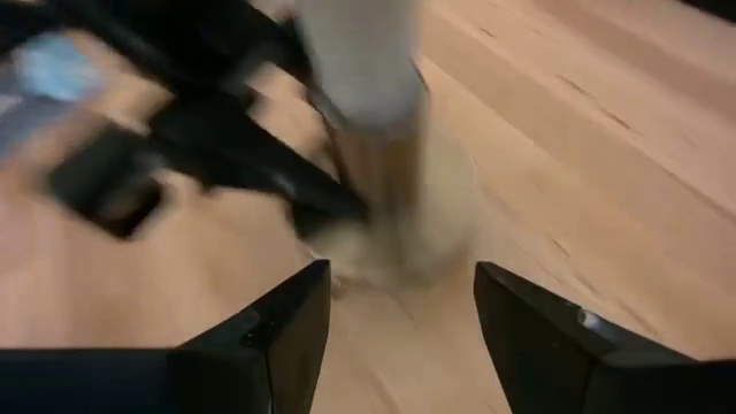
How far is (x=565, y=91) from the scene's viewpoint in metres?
0.261

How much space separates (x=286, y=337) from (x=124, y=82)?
43.1cm

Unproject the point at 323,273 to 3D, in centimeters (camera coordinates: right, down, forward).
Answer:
(-1.2, 1.6, 9.4)

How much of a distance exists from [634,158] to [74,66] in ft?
1.752

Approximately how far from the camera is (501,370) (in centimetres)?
8.9

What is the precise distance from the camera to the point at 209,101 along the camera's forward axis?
0.143m

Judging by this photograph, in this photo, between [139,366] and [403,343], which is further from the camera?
[403,343]

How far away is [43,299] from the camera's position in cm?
27.4

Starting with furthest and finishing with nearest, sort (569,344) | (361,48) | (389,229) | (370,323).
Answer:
(370,323) → (389,229) → (361,48) → (569,344)

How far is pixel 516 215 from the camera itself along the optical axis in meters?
0.221

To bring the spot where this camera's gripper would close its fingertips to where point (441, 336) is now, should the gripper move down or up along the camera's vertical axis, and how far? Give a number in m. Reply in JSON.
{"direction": "down", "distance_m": 0.048}

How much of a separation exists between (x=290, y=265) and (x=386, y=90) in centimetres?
15.3

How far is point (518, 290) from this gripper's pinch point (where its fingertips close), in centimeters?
3.3

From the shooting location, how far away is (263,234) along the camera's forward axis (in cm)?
26.2

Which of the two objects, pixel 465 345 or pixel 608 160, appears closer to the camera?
pixel 465 345

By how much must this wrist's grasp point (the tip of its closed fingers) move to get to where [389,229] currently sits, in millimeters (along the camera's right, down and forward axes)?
(-1, -9, 73)

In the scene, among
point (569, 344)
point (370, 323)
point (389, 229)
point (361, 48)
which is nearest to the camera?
point (569, 344)

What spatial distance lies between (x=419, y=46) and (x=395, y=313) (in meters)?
0.237

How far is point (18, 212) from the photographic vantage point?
32.4 cm

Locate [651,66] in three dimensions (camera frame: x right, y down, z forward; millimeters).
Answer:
(194, -99, 256)

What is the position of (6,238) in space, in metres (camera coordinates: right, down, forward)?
(-0.306, 0.024, 0.312)

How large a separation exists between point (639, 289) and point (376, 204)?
139mm

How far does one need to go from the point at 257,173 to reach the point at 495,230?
139 mm

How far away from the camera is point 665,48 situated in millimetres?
260

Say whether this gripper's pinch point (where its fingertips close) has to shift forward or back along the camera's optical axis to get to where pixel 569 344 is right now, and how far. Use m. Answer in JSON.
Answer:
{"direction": "back", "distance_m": 0.045}

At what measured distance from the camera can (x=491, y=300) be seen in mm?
93

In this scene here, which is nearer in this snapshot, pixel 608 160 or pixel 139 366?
pixel 139 366
